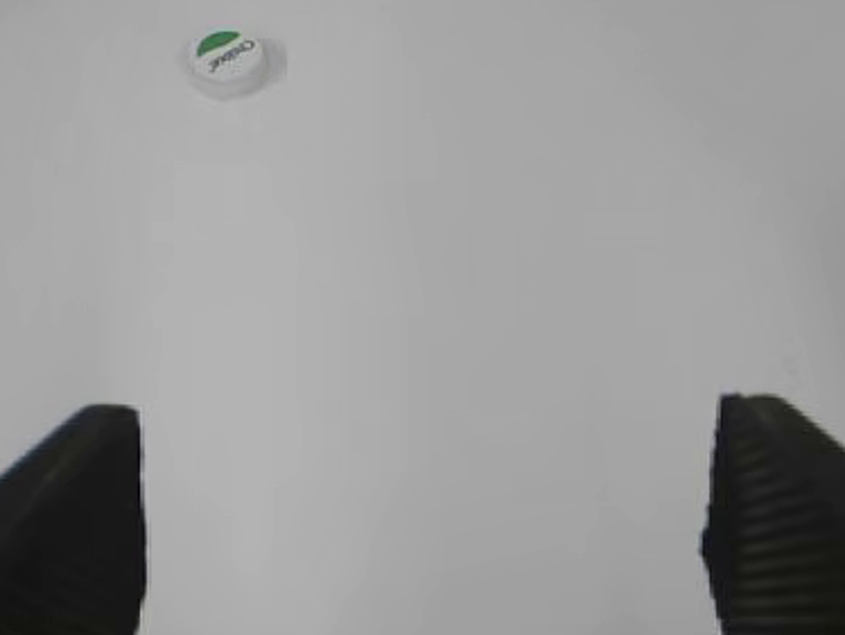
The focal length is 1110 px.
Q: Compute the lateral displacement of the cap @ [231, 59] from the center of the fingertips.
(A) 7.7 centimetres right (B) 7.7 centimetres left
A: B
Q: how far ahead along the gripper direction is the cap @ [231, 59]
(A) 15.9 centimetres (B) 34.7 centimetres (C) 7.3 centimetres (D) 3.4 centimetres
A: B
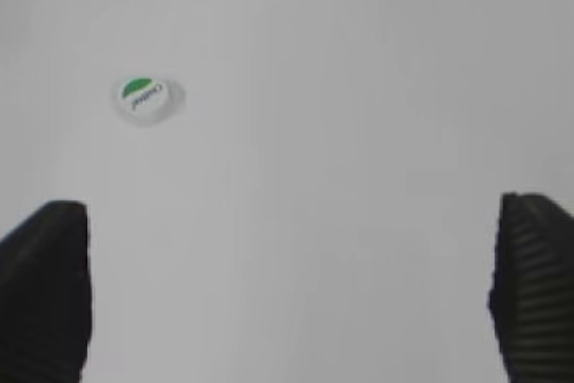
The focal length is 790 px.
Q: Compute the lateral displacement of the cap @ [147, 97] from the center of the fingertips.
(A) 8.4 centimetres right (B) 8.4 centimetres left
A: B
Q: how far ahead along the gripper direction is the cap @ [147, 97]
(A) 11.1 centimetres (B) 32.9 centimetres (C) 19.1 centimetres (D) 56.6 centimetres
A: B
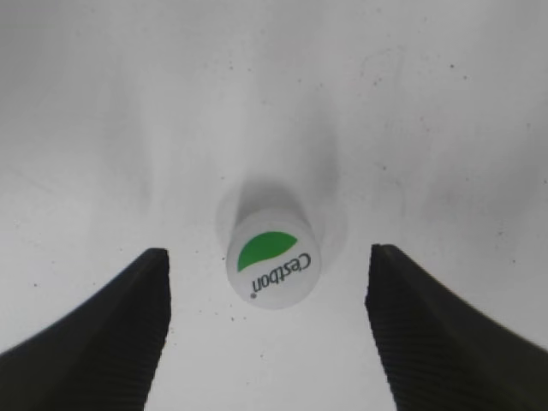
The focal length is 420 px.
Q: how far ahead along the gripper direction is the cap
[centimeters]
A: 0.9 centimetres
